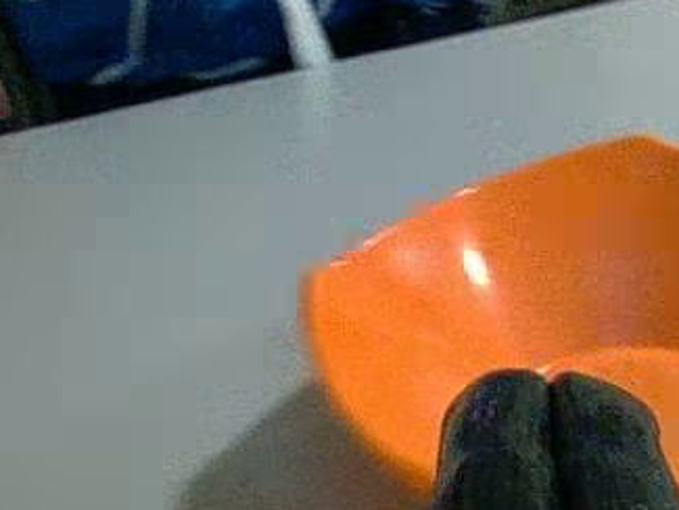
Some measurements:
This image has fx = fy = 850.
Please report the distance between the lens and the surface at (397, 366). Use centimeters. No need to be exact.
25 cm.

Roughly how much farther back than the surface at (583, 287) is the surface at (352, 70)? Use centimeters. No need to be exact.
31 cm.

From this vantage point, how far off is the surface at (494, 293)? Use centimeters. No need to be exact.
29 cm.

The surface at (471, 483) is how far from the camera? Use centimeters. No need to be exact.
7 cm.

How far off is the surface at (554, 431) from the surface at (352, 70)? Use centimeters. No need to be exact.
55 cm.

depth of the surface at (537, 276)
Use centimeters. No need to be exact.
29 cm.

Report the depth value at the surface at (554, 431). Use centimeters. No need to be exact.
8 cm.

